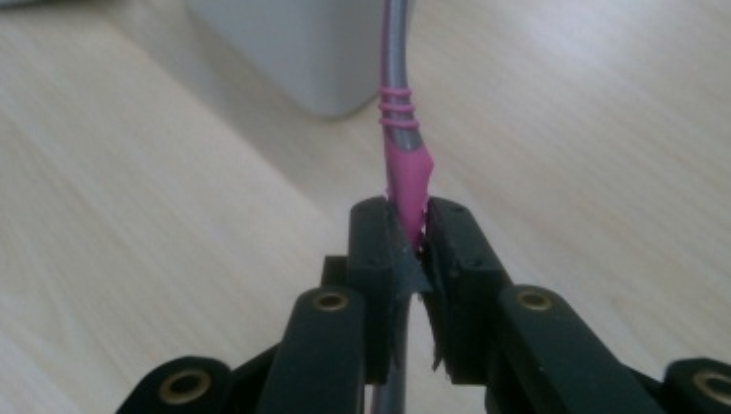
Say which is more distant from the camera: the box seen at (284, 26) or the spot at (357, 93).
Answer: spot at (357, 93)
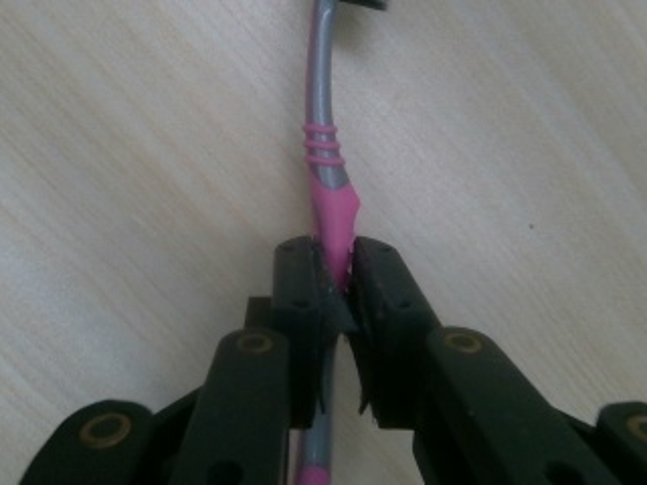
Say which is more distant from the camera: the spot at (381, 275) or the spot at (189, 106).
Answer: spot at (189, 106)
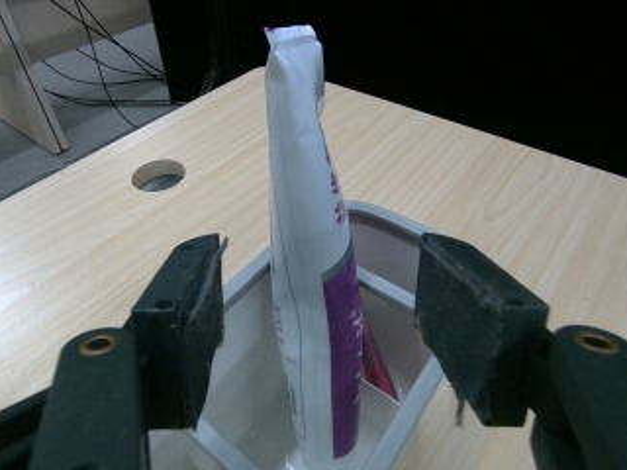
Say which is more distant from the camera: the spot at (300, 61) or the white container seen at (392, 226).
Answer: white container seen at (392, 226)
